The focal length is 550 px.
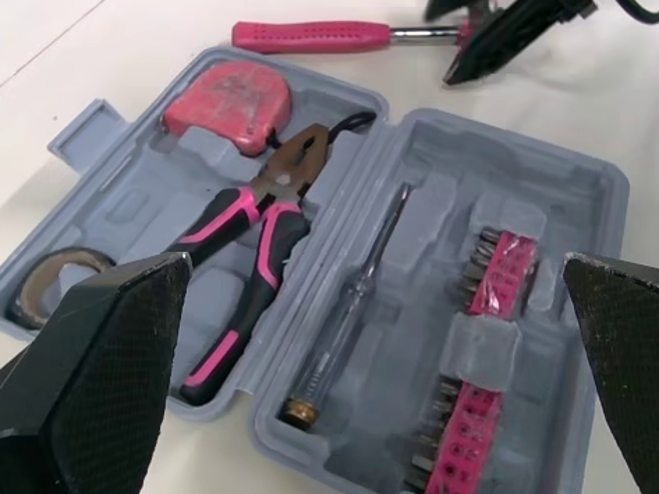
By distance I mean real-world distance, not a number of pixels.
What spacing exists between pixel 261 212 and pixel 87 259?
0.083 meters

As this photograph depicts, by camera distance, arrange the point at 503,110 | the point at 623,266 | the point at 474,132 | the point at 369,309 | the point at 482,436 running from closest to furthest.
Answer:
the point at 623,266
the point at 482,436
the point at 369,309
the point at 474,132
the point at 503,110

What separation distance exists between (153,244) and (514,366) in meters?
0.170

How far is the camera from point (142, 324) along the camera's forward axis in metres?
0.080

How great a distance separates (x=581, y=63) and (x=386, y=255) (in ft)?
0.703

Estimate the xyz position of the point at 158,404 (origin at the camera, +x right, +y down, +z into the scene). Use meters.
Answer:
(-0.026, 0.024, 0.086)

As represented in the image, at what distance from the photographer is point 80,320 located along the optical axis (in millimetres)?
70

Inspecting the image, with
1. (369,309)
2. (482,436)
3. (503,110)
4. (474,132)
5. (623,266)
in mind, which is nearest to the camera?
(623,266)

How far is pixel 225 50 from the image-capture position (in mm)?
325

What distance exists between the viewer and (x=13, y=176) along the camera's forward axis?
0.290 m

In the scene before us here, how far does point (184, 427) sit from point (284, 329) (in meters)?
0.055

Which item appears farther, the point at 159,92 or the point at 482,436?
the point at 159,92

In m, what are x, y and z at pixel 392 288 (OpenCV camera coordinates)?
(0.029, 0.019, 0.250)

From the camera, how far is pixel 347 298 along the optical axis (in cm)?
24.4

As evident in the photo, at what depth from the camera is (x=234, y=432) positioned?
21.7cm

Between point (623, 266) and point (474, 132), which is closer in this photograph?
point (623, 266)

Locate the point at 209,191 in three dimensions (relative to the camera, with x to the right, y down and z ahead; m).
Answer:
(-0.060, -0.028, 0.279)

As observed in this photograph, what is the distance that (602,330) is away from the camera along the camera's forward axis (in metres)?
0.091

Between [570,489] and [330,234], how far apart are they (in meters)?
0.139

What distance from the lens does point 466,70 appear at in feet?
1.079

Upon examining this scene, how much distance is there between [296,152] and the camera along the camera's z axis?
287 mm

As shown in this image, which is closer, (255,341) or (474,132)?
(255,341)

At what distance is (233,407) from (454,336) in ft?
0.312
